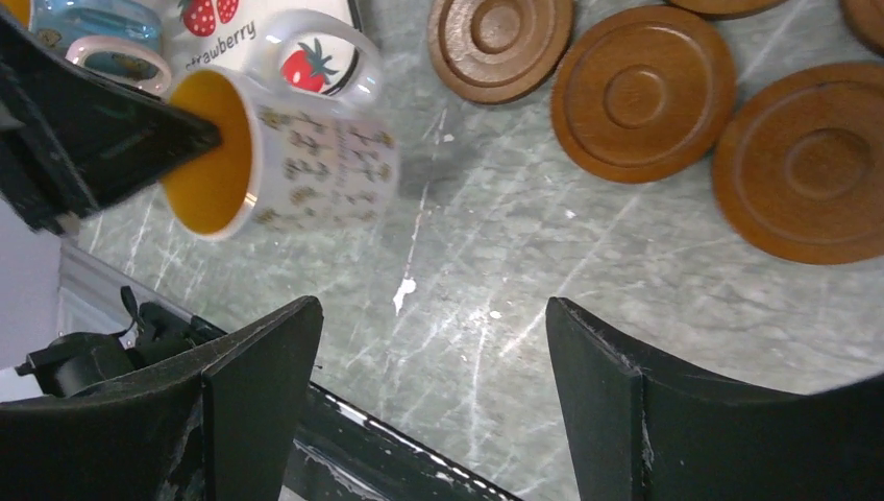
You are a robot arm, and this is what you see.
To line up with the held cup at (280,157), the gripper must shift left.
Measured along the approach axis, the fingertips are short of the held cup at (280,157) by 9.1 cm.
